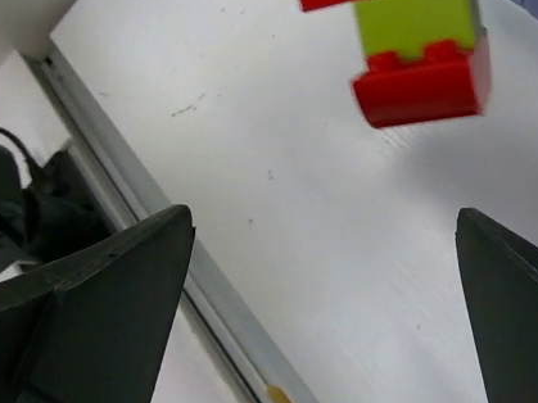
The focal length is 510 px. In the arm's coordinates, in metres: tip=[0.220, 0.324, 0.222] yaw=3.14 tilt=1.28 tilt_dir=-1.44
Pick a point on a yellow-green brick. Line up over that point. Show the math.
Yellow-green brick: pixel (399, 22)
Where the gripper would land: (466, 293)
Error right in the image ≈ 0.033 m, ignoring height (the point only appears left of the landing spot because of the viewpoint)
Error up in the image ≈ 0.048 m
Image right, in the arm's axes = (cos(yaw), sin(yaw)) = (cos(3.14), sin(3.14)) = (-1.000, 0.002)
Image up, in the arm's axes = (-sin(yaw), cos(yaw)) = (-0.002, -1.000)
Move = error right · image right + error up · image up = 0.033 · (-1.000, 0.002) + 0.048 · (-0.002, -1.000) = (-0.033, -0.048) m
New position = tip + move = (0.220, 0.324) + (-0.033, -0.048) = (0.187, 0.276) m
Length of the move = √((-0.033)² + (-0.048)²) = 0.058 m
Lined up already (within 0.02 m)? 0.058 ≥ 0.02, so no
